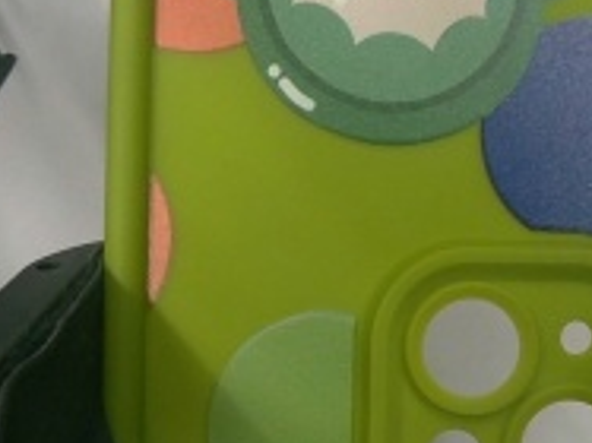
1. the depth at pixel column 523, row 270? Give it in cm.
7.8 cm.
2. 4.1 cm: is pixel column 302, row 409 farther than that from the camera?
Yes.
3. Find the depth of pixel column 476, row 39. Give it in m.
0.080 m.
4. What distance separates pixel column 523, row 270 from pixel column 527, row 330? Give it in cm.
0.7 cm.
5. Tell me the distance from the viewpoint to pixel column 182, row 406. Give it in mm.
84 mm.
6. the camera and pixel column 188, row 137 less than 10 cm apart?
Yes.
